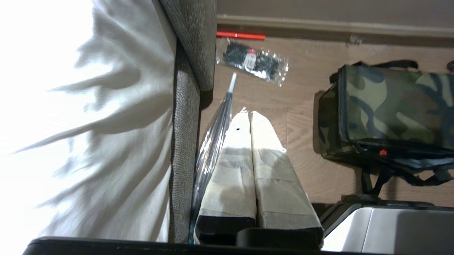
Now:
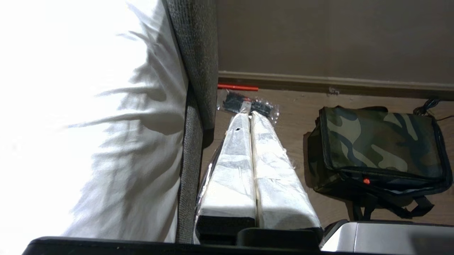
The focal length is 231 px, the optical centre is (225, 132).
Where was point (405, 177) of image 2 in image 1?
[429, 150]
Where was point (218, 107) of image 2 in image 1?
[218, 61]
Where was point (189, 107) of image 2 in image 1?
[180, 73]
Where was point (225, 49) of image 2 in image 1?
out of view
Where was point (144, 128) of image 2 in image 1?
[103, 138]
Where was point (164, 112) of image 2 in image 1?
[137, 102]
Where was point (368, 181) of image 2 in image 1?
[385, 152]
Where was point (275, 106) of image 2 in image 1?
[284, 60]
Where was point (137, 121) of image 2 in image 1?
[87, 133]
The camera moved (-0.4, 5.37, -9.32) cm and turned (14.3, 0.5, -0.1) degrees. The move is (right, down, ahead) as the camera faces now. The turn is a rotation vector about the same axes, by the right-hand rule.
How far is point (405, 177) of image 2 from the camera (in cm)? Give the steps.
Match in image 1: (429, 150)
Lens distortion: small
With the camera's turn undone = (429, 150) rotated by (-14.3, -0.5, 0.1) degrees = (436, 210)
Shift in y = 210 - 177 = 33 px
Pixels from centre = 210 - 132 = 78 px
Depth = (focal length * move down - pixels from centre * move ahead) / shift = (231 * 5.37 - 78 * (-9.32)) / 33 = (1240.47 - (-726.96)) / 33 = 1967.43 / 33 = 59.6 cm
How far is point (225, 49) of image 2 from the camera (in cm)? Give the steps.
Match in image 1: out of view, so can't triangulate
Depth by eye: about 75.9 cm
